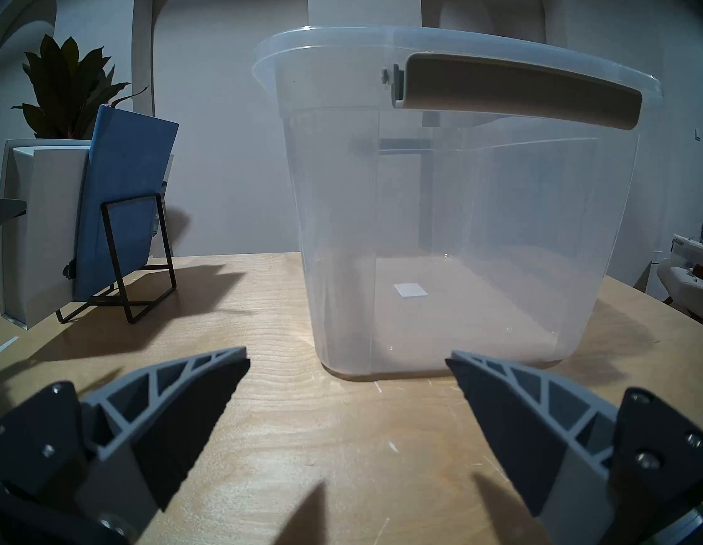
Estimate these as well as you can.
Determine whether the spot at pixel column 401, row 350 or the box @ column 450, row 217 is closer to the camera.
=> Pretty sure it's the box @ column 450, row 217.
How much distance lies between the box @ column 450, row 217 and the spot at pixel column 576, row 153, point to point? Round it.
=> I'd say 9cm.
What's the straight distance from the spot at pixel column 401, row 350 over to the spot at pixel column 291, row 234? Round it.
=> Approximately 144cm.
More than 9cm between the camera and the spot at pixel column 634, row 383? Reply YES or NO.
=> YES
Could you work out the distance between the spot at pixel column 184, row 95 and the spot at pixel column 225, row 217? Round it.
=> ~63cm
Does the spot at pixel column 576, row 153 lie beyond 8cm of the camera? Reply YES or NO.
=> YES
Judging from the image, how far is the spot at pixel column 634, row 383 from the spot at pixel column 604, row 169? Round it.
=> It comes to 17cm.
